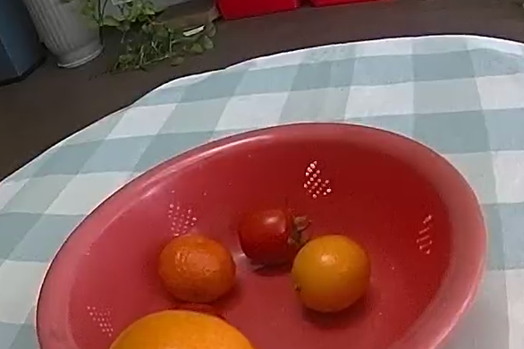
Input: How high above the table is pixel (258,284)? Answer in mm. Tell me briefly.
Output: Pixel (258,284) is 0 mm above the table.
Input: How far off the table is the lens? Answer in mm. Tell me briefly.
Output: The lens's height over the table is 202 mm.
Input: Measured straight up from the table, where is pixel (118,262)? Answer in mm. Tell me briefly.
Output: Pixel (118,262) is 33 mm above the table.
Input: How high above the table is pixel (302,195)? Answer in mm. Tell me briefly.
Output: Measured up from the table, pixel (302,195) is at 20 mm.
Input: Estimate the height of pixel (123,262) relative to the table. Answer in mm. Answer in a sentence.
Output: Relative to the table, the height of pixel (123,262) is 31 mm.
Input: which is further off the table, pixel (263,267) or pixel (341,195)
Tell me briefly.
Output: The one that's higher is pixel (341,195).
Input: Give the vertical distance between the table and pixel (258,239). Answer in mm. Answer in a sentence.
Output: Relative to the table, the height of pixel (258,239) is 18 mm.
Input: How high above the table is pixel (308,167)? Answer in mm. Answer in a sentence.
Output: Relative to the table, the height of pixel (308,167) is 34 mm.
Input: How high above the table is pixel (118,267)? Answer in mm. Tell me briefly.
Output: Measured up from the table, pixel (118,267) is at 32 mm.
